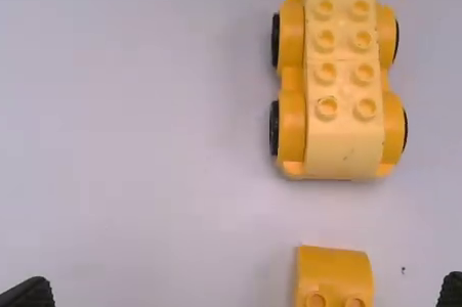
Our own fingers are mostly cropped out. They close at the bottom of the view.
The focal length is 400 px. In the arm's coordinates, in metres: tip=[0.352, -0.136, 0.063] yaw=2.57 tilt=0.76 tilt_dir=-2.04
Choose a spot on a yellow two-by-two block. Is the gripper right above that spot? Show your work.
Yellow two-by-two block: pixel (337, 123)
Going straight down, the gripper lands at: (266, 286)
Gap right in the picture ≈ 0.033 m
Gap up in the picture ≈ 0.065 m
Picture right, in the arm's axes = (cos(yaw), sin(yaw)) = (cos(2.57), sin(2.57)) = (-0.841, 0.541)
Picture up, in the arm's axes = (-sin(yaw), cos(yaw)) = (-0.541, -0.841)
Move = gap right × picture right + gap up × picture up = 0.033 × (-0.841, 0.541) + 0.065 × (-0.541, -0.841) = (-0.063, -0.037) m
Goal = tip + move = (0.352, -0.136) + (-0.063, -0.037) = (0.289, -0.173) m
Distance to move = √((-0.063)² + (-0.037)²) = 0.073 m
Lined up (within 0.02 m)? 0.073 ≥ 0.02, so no
